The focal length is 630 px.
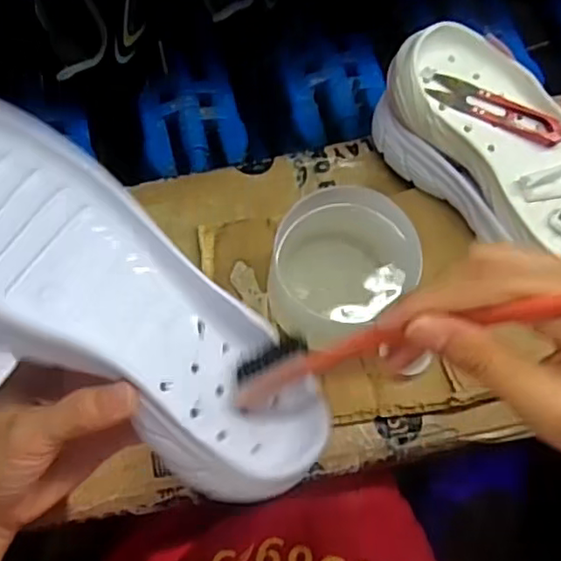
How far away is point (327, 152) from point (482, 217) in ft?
0.433

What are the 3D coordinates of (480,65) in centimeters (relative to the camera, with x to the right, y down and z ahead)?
(14.4, -15.8, 48.2)

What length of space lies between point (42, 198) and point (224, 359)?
11.9 centimetres

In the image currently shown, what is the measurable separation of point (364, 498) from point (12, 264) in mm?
337

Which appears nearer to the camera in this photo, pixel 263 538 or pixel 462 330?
pixel 462 330

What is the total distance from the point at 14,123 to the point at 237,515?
0.354m

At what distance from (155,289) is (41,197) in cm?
6.9

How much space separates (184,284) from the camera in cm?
31.5

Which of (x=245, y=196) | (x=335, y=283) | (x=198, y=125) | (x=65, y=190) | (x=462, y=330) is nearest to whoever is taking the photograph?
(x=462, y=330)

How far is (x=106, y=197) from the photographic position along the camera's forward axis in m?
0.295

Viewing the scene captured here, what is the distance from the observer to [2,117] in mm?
259

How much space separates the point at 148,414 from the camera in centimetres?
27.5

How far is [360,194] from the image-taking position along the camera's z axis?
0.419 m

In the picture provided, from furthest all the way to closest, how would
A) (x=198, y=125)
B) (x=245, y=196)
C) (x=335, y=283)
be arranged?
(x=198, y=125) > (x=245, y=196) > (x=335, y=283)

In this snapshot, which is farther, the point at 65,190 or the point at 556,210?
the point at 556,210

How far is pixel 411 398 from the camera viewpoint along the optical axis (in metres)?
0.464

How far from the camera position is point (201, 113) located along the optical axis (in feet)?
1.883

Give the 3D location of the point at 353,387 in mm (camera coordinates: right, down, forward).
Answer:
(50, 75, 458)

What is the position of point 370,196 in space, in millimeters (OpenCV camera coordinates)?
(57, -55, 419)

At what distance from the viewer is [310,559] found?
484mm

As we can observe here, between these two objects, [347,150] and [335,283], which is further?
[347,150]

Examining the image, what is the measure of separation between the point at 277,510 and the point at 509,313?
31.2 cm

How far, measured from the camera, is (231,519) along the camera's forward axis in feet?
1.629
